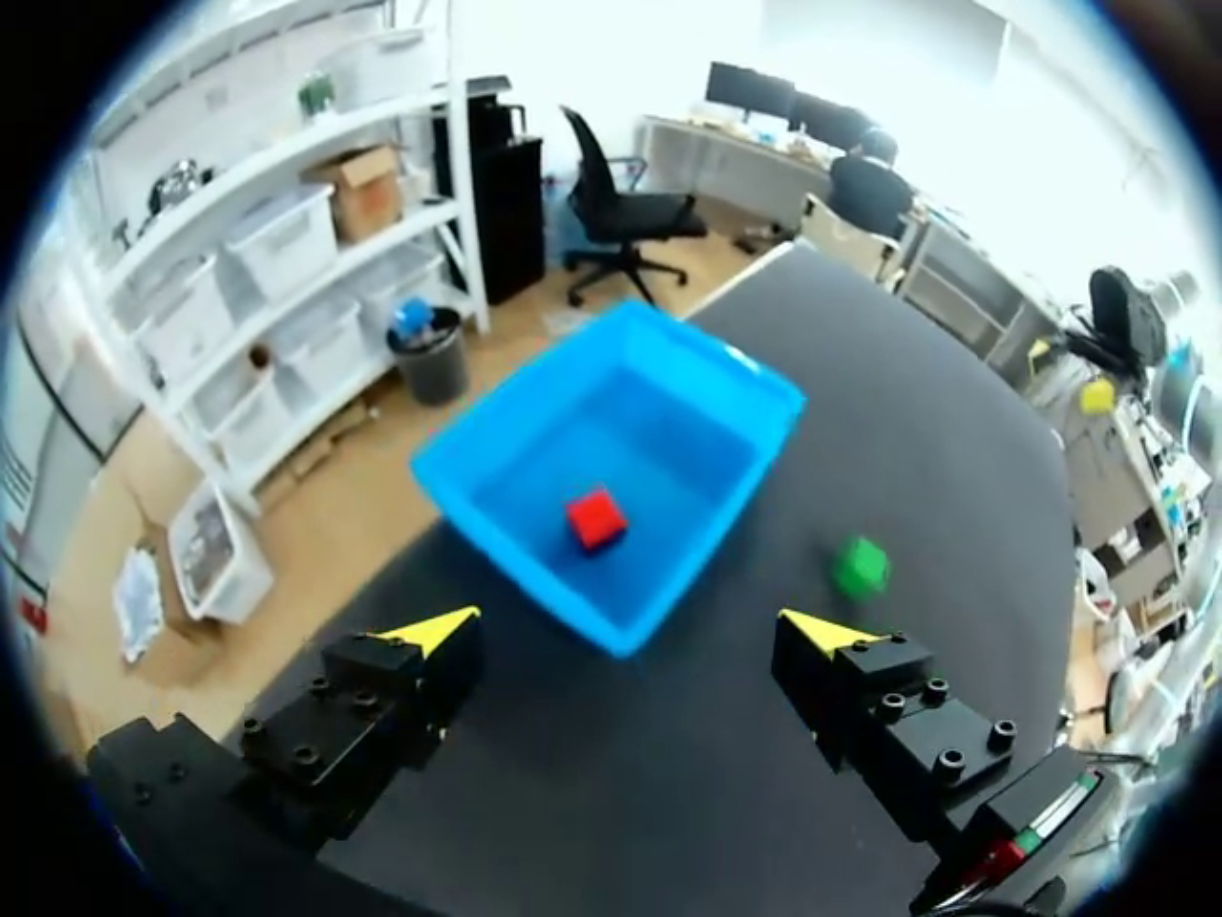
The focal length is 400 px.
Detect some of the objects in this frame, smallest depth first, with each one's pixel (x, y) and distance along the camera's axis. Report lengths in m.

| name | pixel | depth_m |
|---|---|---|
| green cube | [862, 570] | 0.252 |
| red cube | [594, 518] | 0.252 |
| blue plastic bin | [678, 425] | 0.341 |
| brown cardboard box | [367, 199] | 0.735 |
| white plastic bin | [325, 344] | 0.907 |
| black trash can | [434, 369] | 1.094 |
| white plastic bin | [409, 270] | 1.108 |
| black cabinet | [506, 169] | 1.137 |
| black office chair | [606, 214] | 1.215 |
| white desk | [770, 182] | 2.248 |

